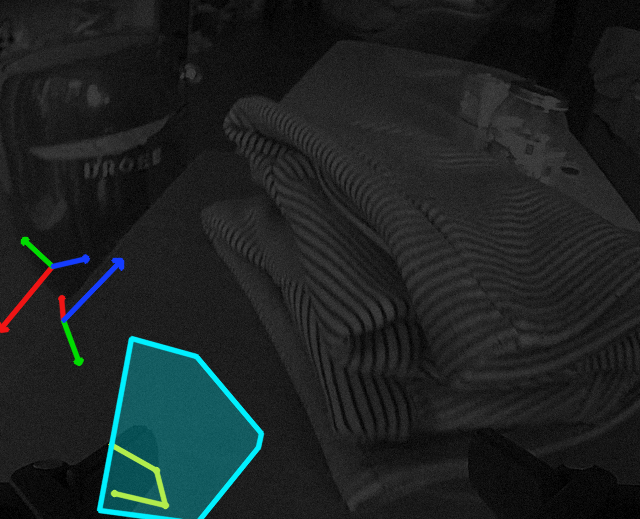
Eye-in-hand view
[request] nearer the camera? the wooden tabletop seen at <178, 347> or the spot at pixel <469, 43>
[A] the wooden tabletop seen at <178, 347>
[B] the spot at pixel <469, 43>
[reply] A
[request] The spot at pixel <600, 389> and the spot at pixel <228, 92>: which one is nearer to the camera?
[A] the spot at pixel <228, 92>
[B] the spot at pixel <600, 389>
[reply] B
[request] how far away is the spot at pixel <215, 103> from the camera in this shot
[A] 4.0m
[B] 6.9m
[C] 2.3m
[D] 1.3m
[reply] C
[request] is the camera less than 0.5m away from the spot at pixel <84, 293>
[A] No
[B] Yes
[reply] B
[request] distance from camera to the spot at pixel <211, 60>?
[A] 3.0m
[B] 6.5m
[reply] A
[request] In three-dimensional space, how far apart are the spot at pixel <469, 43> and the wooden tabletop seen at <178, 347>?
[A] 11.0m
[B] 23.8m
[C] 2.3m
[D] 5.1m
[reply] C
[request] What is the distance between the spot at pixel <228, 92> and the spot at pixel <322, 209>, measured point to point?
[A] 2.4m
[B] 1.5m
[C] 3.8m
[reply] A
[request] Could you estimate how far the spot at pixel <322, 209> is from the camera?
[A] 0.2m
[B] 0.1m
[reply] A
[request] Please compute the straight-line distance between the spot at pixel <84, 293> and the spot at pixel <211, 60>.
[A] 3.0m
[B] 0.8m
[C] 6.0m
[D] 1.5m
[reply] A
